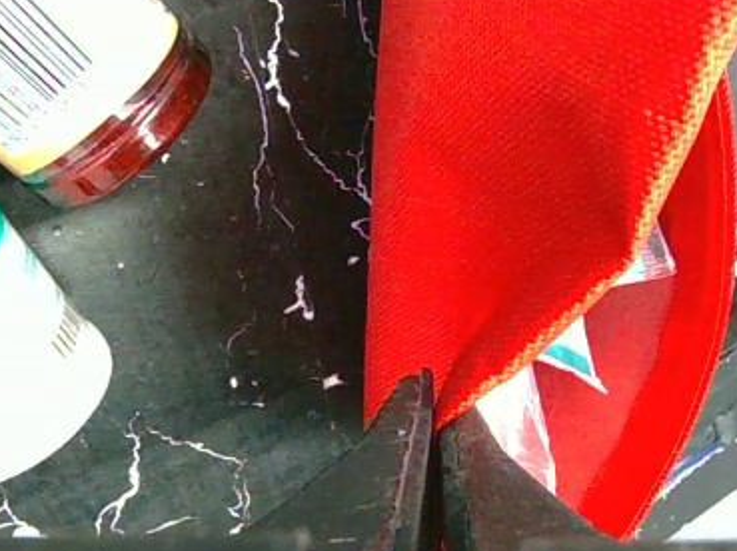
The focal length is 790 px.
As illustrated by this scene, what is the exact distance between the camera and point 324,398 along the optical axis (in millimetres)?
257

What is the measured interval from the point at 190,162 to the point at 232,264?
0.105 feet

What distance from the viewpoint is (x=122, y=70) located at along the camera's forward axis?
0.462 feet

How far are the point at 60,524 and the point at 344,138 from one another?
0.442 feet

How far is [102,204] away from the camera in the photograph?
0.194 metres

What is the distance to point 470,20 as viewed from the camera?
12.4 cm

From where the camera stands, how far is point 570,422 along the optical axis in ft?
0.606

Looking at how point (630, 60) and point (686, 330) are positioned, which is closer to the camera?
point (630, 60)

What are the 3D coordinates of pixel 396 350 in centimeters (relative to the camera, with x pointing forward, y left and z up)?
(14.8, -0.5, -1.4)

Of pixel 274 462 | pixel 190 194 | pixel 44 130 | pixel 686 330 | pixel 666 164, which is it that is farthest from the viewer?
pixel 274 462

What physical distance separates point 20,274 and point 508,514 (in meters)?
0.114

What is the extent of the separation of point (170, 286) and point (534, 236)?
124 millimetres

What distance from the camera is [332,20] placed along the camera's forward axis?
203 mm

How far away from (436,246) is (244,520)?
0.536 feet

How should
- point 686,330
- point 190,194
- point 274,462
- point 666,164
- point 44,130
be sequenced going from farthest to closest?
point 274,462, point 190,194, point 686,330, point 44,130, point 666,164

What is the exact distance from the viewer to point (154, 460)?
23.4 centimetres

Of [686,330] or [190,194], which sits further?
[190,194]

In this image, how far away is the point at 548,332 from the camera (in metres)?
0.109

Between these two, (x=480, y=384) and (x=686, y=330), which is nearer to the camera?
(x=480, y=384)

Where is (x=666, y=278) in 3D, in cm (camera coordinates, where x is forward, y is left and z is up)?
(17.0, -6.7, -0.1)

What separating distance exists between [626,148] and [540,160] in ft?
0.051

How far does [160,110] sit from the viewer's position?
147 millimetres

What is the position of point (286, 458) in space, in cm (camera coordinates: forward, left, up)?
(26.0, 2.6, -6.0)
